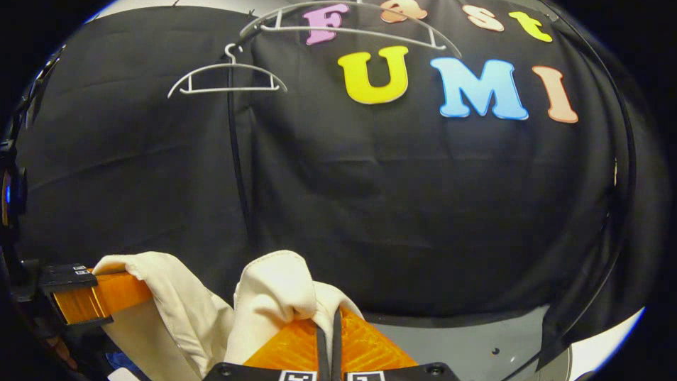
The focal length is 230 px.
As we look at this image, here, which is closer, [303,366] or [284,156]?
[303,366]

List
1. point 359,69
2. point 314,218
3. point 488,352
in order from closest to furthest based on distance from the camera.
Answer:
point 488,352 < point 359,69 < point 314,218

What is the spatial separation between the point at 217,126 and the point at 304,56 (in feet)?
1.97

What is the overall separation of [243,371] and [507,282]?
3.508 ft

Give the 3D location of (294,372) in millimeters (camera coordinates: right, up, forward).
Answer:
(-16, -78, 58)

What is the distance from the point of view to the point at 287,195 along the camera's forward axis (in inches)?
44.90

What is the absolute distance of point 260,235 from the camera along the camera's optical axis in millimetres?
1137

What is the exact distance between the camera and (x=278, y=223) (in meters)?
1.18

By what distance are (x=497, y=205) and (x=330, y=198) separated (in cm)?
72.3

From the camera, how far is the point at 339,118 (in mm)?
958

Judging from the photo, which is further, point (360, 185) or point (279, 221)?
point (279, 221)

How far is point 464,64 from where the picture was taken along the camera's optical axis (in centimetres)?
66.8

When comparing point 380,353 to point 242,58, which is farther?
point 242,58

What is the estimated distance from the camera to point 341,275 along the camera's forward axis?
41.88 inches

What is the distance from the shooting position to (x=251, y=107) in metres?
1.13

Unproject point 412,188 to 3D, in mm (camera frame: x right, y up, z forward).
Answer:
(292, 13, 862)

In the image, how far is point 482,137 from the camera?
706 millimetres

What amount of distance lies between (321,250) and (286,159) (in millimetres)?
545

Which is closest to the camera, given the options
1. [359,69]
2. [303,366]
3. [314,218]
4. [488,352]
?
[303,366]

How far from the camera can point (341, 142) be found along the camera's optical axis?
970 millimetres

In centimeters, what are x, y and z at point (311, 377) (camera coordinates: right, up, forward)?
(-0.9, -7.8, 5.6)

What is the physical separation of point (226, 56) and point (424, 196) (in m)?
1.27

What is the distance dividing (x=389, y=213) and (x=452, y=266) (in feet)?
1.23
